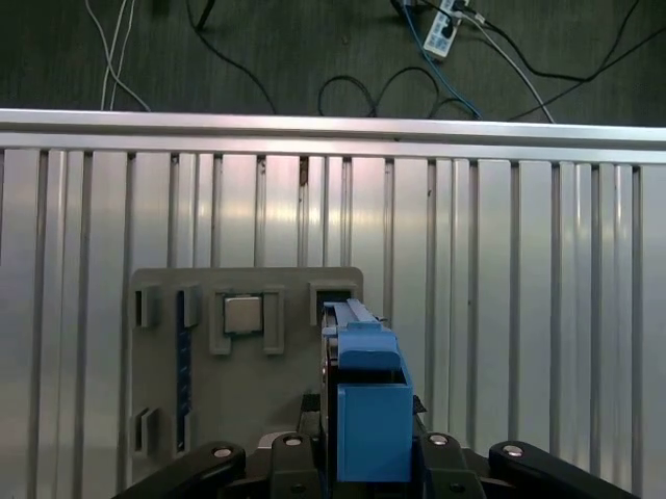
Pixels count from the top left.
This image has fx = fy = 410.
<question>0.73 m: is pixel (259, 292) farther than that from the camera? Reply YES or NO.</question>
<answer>NO</answer>
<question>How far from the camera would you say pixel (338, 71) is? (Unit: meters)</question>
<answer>1.242 m</answer>
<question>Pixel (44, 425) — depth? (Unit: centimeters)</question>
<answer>37.0 cm</answer>
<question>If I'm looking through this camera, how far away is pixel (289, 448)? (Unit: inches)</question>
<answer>4.2 in</answer>
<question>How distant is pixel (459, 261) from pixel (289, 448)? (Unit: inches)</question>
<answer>12.3 in</answer>
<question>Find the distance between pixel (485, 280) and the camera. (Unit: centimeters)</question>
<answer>38.7 cm</answer>
